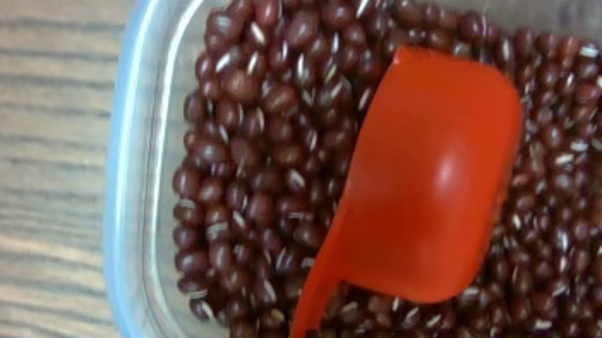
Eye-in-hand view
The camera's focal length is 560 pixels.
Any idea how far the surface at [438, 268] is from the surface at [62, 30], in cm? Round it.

About 14 centimeters

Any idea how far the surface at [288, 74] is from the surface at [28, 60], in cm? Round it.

About 9 centimeters

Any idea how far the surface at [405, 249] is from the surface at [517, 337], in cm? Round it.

About 5 centimeters

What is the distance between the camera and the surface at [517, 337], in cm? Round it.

About 15 centimeters

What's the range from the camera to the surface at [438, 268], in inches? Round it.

About 5 inches

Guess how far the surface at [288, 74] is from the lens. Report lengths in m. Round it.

About 0.15 meters

